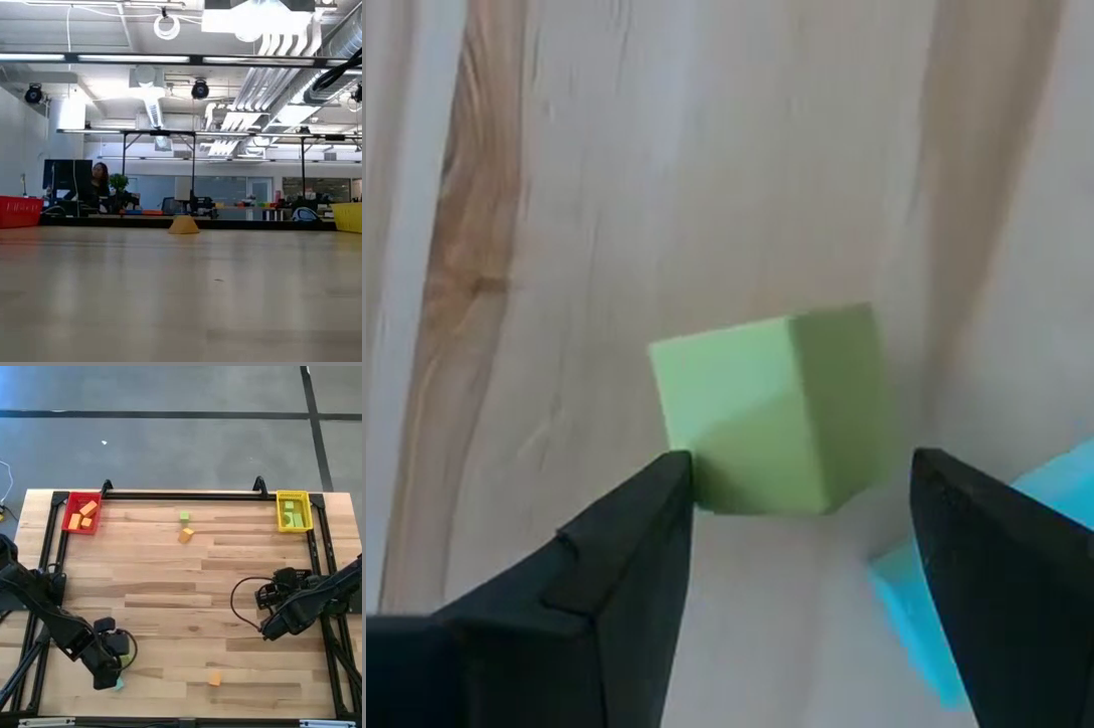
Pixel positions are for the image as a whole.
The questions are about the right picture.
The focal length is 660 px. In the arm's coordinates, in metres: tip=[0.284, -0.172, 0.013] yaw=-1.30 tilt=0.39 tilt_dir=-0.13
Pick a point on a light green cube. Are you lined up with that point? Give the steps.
Light green cube: at (776, 405)
Where the gripper would land: (811, 484)
Gap right in the picture ≈ -0.006 m
Gap up in the picture ≈ 0.014 m
Picture right, in the arm's axes = (cos(yaw), sin(yaw)) = (cos(-1.30), sin(-1.30)) = (0.267, -0.964)
Picture up, in the arm's axes = (-sin(yaw), cos(yaw)) = (0.964, 0.267)
Move = gap right · picture right + gap up · picture up = -0.006 · (0.267, -0.964) + 0.014 · (0.964, 0.267) = (0.012, 0.010) m
New position = tip + move = (0.284, -0.172) + (0.012, 0.010) = (0.296, -0.162) m
Length of the move = √(0.012² + 0.010²) = 0.016 m
Lined up (within 0.02 m)? 0.016 < 0.02, so yes
